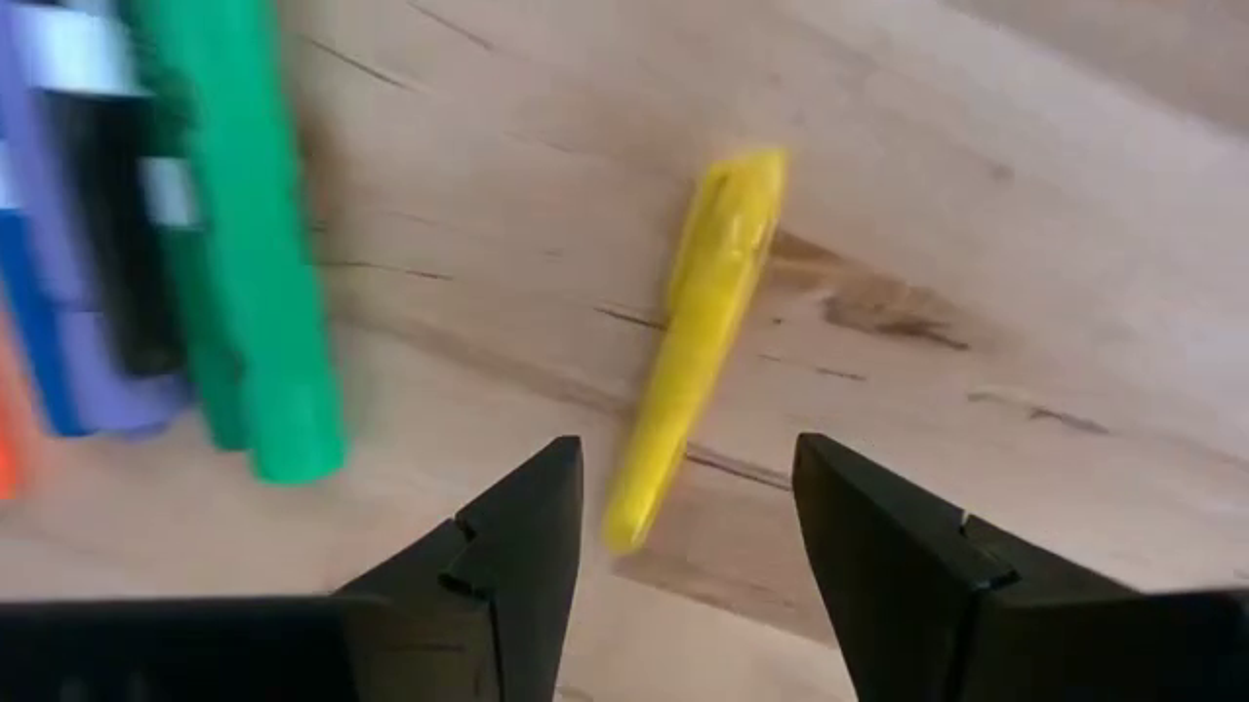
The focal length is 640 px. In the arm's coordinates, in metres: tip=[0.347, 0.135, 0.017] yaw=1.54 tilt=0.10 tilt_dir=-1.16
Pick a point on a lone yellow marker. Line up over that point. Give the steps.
Lone yellow marker: pixel (697, 340)
Going straight down, the gripper lands at: (696, 395)
Gap right in the picture ≈ 0.000 m
Gap up in the picture ≈ 0.012 m
Picture right, in the arm's axes = (cos(yaw), sin(yaw)) = (cos(1.54), sin(1.54)) = (0.031, 1.000)
Picture up, in the arm's axes = (-sin(yaw), cos(yaw)) = (-1.000, 0.031)
Move = gap right × picture right + gap up × picture up = 0.000 × (0.031, 1.000) + 0.012 × (-1.000, 0.031) = (-0.012, 0.000) m
Goal = tip + move = (0.347, 0.135) + (-0.012, 0.000) = (0.335, 0.135) m
Length of the move = √((-0.012)² + 0.000²) = 0.012 m
Lined up before moving (within 0.02 m)? 0.012 < 0.02, so yes
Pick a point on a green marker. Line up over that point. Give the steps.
Green marker: pixel (244, 234)
Going straight down, the gripper lands at: (696, 395)
Gap right in the picture ≈ -0.079 m
Gap up in the picture ≈ 0.036 m
Picture right, in the arm's axes = (cos(yaw), sin(yaw)) = (cos(1.54), sin(1.54)) = (0.031, 1.000)
Picture up, in the arm's axes = (-sin(yaw), cos(yaw)) = (-1.000, 0.031)
Move = gap right × picture right + gap up × picture up = -0.079 × (0.031, 1.000) + 0.036 × (-1.000, 0.031) = (-0.038, -0.078) m
Goal = tip + move = (0.347, 0.135) + (-0.038, -0.078) = (0.309, 0.057) m
Length of the move = √((-0.038)² + (-0.078)²) = 0.087 m
Lined up before moving (within 0.02 m)? 0.087 ≥ 0.02, so no
